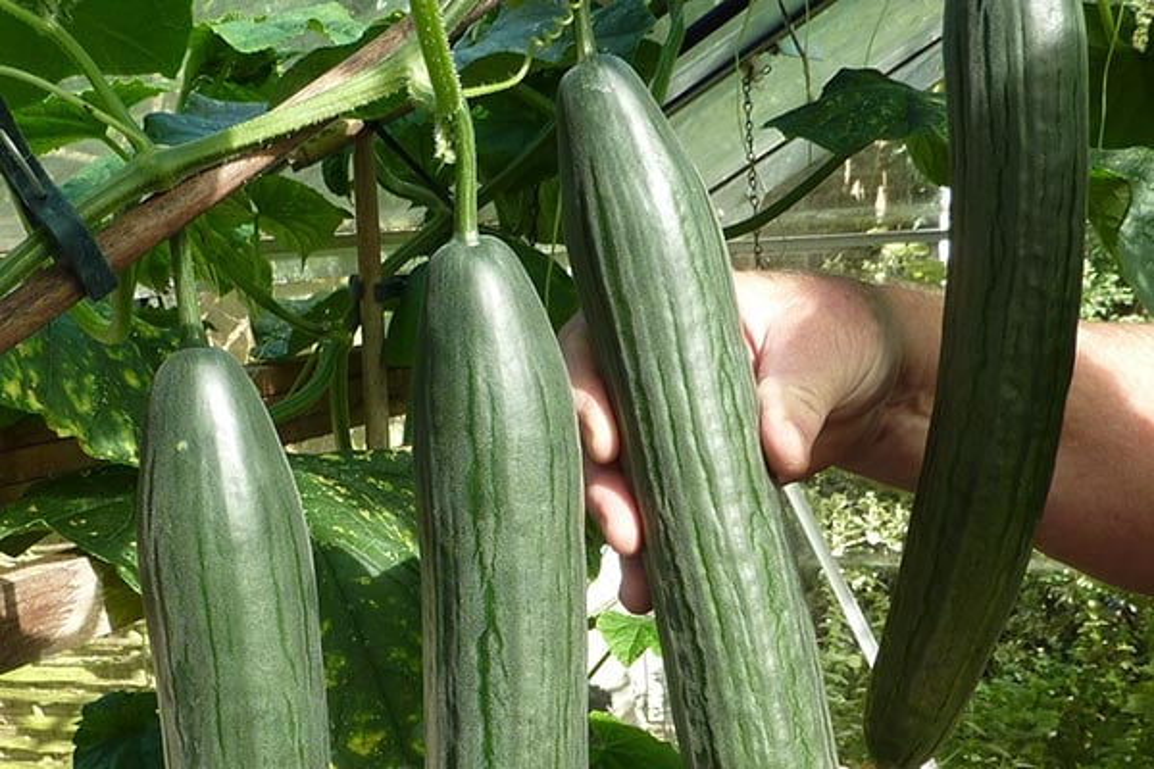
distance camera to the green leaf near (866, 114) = 4.1 feet
